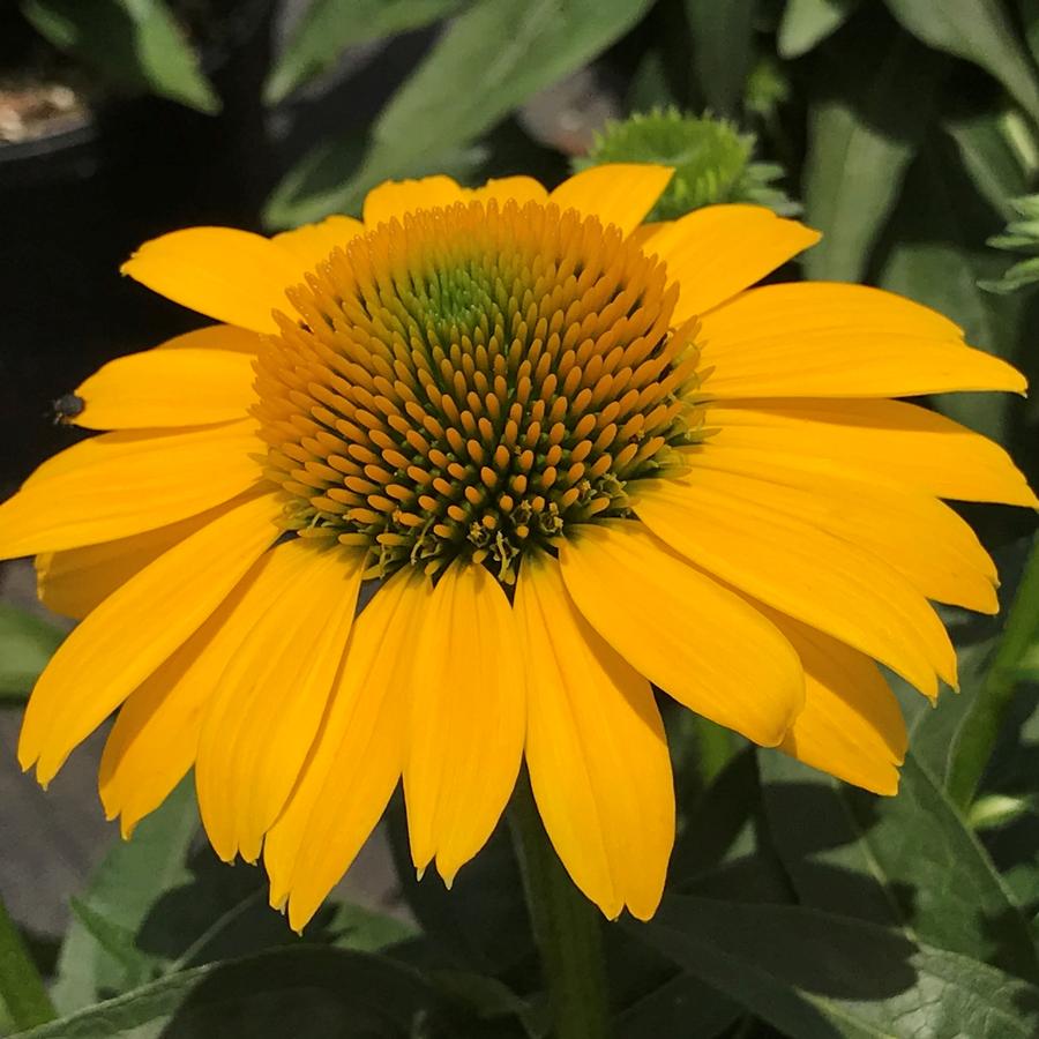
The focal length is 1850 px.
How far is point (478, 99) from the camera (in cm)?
23.0
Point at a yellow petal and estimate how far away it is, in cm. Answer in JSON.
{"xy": [595, 753], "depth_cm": 13.0}
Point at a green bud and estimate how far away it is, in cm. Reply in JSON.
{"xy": [692, 161], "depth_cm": 18.0}
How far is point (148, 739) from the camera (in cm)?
13.8
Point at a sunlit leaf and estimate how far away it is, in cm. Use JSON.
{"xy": [125, 904], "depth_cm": 18.1}
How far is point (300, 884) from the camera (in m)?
0.130
